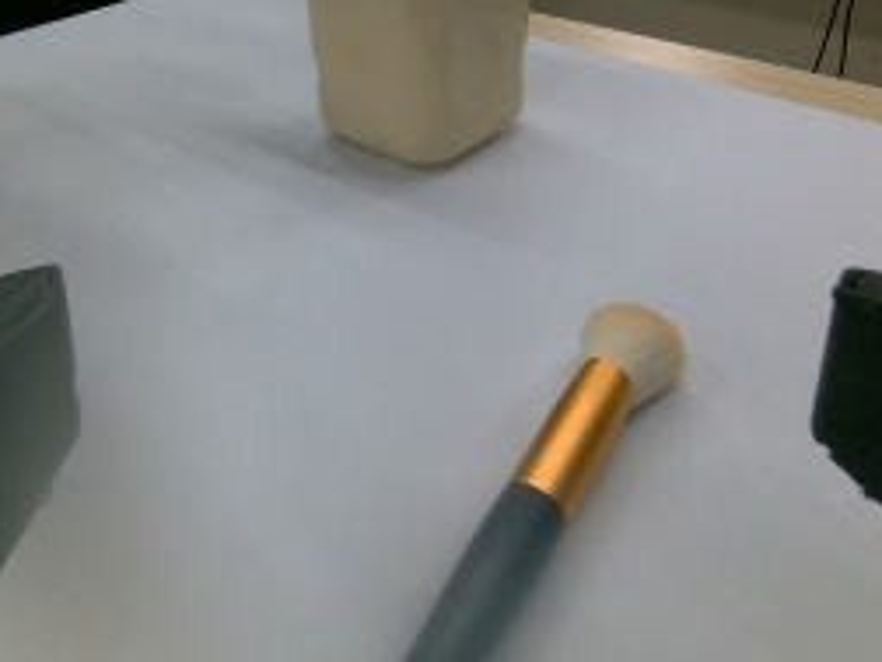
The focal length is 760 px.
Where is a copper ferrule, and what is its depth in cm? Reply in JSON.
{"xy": [572, 443], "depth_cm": 19.1}
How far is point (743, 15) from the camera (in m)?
1.38
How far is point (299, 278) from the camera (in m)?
0.28
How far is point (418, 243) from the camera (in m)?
0.30
